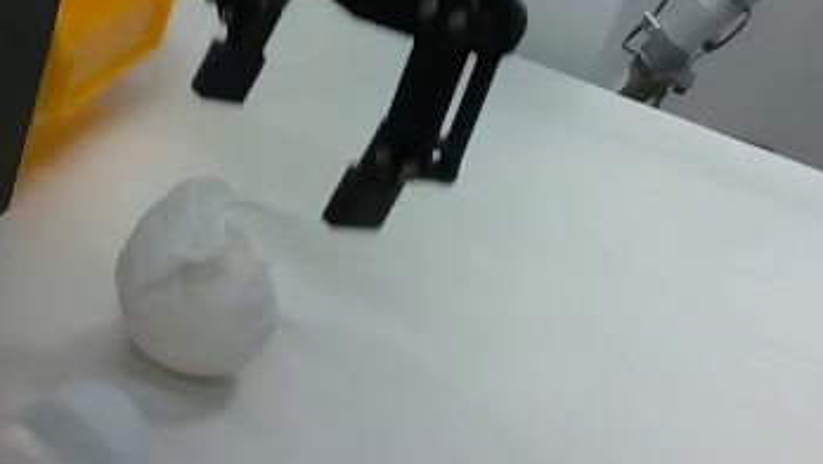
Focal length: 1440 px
Can you estimate how wide the paper ball actually is?
about 0.045 m
At what distance from the camera does the paper ball appear?
about 0.423 m
